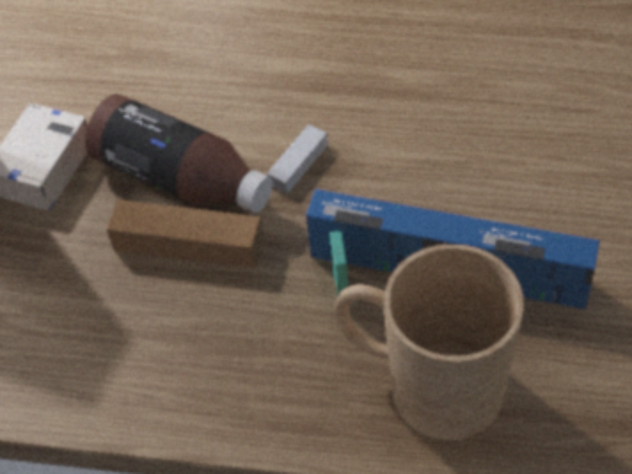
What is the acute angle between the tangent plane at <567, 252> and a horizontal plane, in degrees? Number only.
1
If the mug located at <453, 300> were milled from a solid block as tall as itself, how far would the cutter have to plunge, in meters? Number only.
0.11
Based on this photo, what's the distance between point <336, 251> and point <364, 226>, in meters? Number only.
0.03
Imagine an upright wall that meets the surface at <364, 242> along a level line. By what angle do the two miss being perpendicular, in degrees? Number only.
90
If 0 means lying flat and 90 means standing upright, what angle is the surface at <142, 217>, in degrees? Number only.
0
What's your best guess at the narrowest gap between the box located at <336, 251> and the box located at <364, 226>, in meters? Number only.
0.01
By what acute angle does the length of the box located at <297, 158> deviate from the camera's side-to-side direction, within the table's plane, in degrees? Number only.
57
